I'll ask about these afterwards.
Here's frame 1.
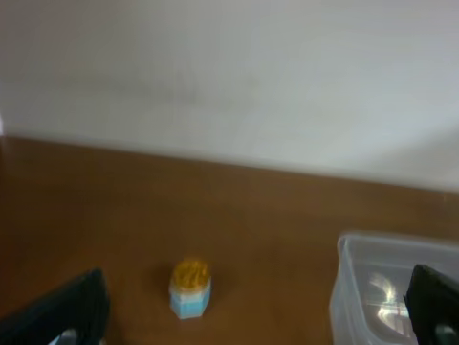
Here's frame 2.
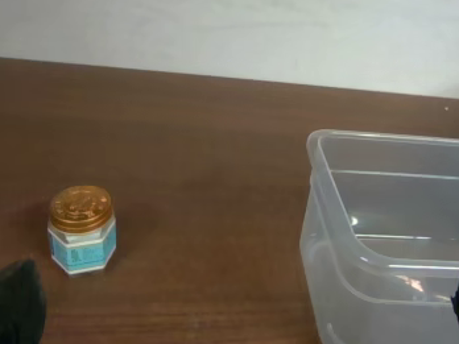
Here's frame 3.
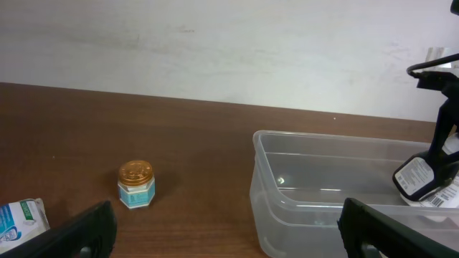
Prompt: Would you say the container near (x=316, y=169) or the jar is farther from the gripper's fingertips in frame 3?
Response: container

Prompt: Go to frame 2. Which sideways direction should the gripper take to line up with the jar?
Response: left

